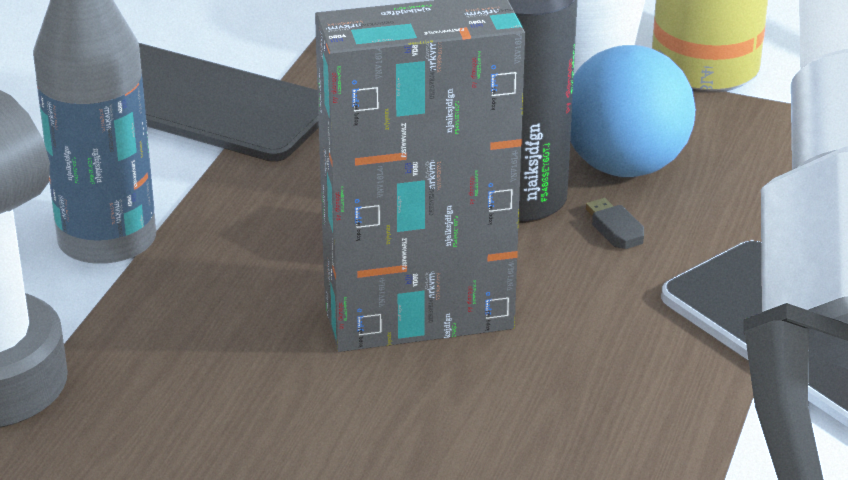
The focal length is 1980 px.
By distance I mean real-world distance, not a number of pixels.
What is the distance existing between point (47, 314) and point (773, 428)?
435 millimetres

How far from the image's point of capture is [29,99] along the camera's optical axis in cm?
117.4

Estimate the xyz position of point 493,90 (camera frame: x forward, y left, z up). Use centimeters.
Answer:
(90.6, -3.2, 6.9)

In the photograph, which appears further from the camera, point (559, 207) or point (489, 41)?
point (559, 207)

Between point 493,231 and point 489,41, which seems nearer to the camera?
point 489,41

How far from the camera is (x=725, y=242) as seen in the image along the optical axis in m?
1.052

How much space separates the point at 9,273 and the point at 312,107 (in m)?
0.290

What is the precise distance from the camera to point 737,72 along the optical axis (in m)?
1.170

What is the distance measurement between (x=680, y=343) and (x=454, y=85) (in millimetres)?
185

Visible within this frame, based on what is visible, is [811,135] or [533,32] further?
[533,32]

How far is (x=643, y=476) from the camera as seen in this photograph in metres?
0.902

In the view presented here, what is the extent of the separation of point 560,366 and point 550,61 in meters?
0.158

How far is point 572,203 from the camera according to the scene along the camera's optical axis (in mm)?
1082

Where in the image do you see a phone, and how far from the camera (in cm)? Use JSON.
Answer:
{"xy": [226, 105], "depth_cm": 115.0}

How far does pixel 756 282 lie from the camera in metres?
1.009

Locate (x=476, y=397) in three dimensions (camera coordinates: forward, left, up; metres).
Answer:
(0.947, -0.025, -0.075)

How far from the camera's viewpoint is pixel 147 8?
1.266m

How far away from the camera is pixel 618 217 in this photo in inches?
41.56

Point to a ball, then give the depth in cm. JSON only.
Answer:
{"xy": [630, 111], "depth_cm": 105.6}
